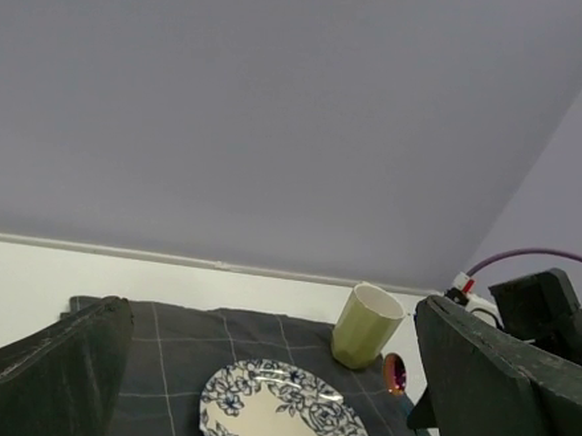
(1) Find the cup and give the pixel. If something is missing from the image, reply 'none'.
Solution: 367,325
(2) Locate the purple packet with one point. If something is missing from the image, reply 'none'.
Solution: none
